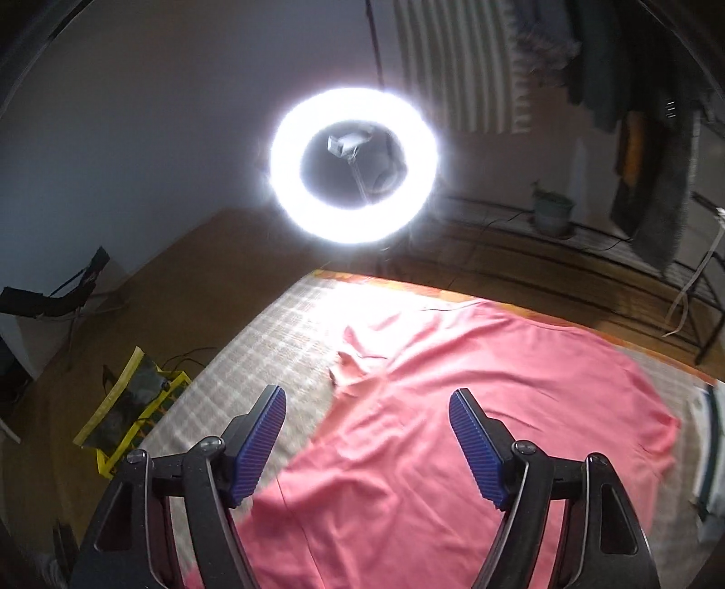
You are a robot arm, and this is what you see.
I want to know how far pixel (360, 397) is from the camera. 31.6 cm from the camera.
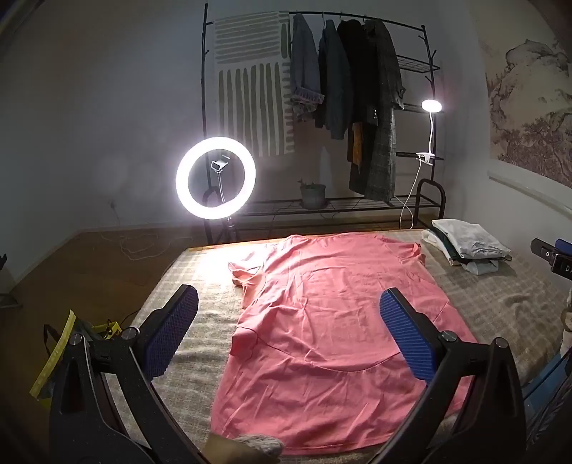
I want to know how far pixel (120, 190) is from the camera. 131.9 cm from the camera.
